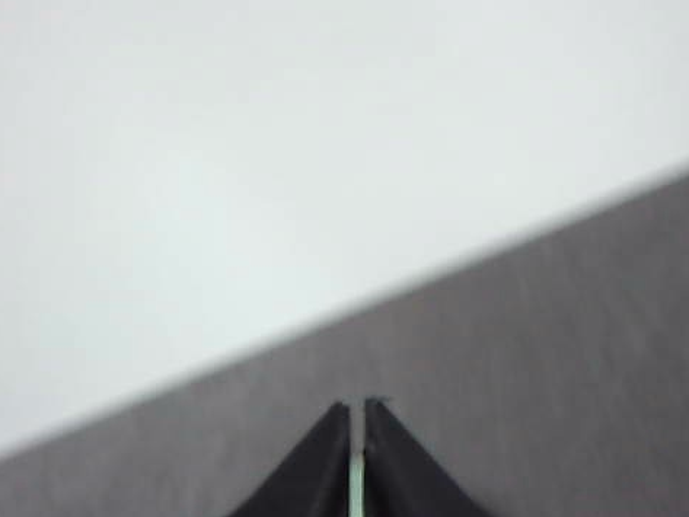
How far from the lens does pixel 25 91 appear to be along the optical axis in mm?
659

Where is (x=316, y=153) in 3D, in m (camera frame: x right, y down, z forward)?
(-0.029, -0.111, 0.695)

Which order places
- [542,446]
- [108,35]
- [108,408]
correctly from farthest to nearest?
1. [108,408]
2. [108,35]
3. [542,446]

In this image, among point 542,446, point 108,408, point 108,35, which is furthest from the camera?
point 108,408

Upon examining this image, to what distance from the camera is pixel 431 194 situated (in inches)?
27.92

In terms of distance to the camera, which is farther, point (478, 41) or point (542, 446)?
point (478, 41)

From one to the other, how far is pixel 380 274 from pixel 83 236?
0.33 meters

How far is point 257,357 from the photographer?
74.7cm

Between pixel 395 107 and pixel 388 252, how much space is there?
16.0 centimetres

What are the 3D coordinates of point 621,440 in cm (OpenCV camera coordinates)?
(15.2, 10.0, 36.0)

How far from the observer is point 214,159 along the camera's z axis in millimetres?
695

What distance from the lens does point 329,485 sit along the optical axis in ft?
0.30

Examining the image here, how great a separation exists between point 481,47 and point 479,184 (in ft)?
0.46

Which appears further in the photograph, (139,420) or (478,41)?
(139,420)

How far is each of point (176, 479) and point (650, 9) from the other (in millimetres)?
608

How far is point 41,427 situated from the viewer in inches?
31.95

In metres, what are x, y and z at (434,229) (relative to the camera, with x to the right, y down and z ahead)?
(0.100, -0.032, 0.723)

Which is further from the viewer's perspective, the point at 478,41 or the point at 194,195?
the point at 194,195

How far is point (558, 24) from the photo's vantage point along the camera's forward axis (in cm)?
63.9

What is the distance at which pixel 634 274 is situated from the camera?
1.697 feet

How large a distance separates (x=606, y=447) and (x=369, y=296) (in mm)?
416

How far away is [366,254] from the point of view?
0.74 m

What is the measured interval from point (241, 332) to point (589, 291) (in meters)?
0.41
